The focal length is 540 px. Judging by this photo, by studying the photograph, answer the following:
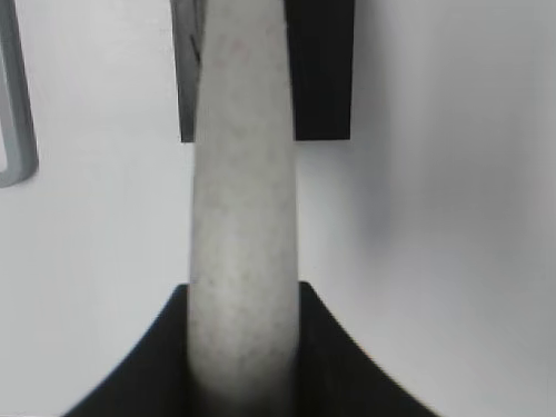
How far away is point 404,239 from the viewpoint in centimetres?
27.8

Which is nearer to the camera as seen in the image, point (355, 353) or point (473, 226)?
point (355, 353)

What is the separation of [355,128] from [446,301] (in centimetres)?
10.5

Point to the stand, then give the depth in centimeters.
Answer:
[319, 52], 21.6 centimeters

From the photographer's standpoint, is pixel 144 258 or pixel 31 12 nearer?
pixel 31 12

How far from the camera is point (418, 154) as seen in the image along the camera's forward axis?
26.3cm

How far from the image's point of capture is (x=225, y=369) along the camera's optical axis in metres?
0.08

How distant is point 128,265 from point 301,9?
0.508ft

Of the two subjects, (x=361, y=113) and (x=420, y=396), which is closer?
(x=361, y=113)

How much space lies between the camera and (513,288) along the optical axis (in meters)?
0.29

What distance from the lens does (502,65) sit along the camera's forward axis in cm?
24.9

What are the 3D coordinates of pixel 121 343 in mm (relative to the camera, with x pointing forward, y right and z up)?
(298, -86, -74)

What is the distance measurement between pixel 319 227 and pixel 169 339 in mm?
189

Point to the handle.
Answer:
(242, 187)

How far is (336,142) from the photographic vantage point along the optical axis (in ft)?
0.85

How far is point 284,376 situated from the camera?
8.4cm

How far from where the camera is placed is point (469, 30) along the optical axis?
0.24m

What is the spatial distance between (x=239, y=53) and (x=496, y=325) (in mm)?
254

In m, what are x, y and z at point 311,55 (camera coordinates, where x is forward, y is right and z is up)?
(0.216, 0.013, 0.060)
